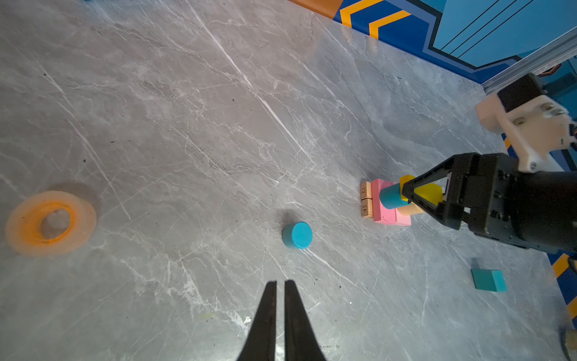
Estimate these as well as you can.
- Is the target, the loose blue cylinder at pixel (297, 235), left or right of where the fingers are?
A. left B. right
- B.
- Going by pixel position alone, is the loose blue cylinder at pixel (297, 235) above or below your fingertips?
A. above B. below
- A.
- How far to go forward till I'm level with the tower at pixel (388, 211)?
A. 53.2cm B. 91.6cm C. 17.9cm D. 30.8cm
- C.
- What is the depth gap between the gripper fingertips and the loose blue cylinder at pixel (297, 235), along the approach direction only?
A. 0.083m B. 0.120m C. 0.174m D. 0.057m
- B.
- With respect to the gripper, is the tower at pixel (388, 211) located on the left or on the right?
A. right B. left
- A.
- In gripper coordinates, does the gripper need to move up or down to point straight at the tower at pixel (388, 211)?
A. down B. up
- A.
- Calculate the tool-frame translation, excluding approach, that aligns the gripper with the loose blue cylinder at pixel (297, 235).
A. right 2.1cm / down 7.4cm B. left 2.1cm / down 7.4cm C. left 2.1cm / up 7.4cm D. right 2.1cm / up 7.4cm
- A.
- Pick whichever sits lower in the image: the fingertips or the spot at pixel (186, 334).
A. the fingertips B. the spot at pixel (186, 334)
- B.
